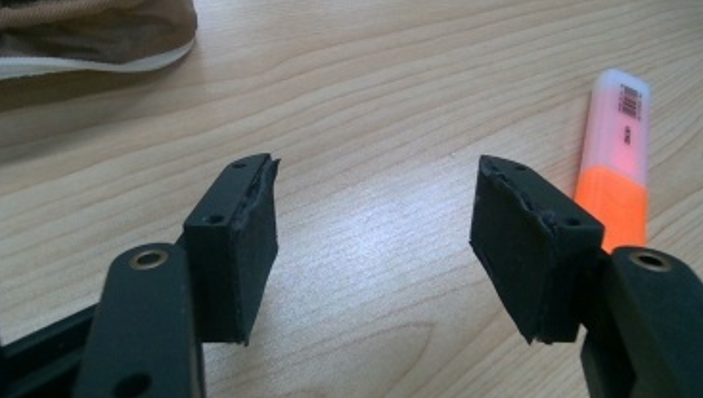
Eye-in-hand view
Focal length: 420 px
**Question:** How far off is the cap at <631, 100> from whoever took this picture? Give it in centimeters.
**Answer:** 19.4 cm

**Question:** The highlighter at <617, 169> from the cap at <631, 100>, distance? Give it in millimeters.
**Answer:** 51 mm

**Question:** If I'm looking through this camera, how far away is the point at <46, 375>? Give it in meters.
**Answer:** 0.063 m

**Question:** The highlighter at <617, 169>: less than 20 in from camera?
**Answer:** yep

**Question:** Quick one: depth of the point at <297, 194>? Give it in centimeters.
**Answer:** 15.0 cm

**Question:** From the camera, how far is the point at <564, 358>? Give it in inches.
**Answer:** 5.3 in

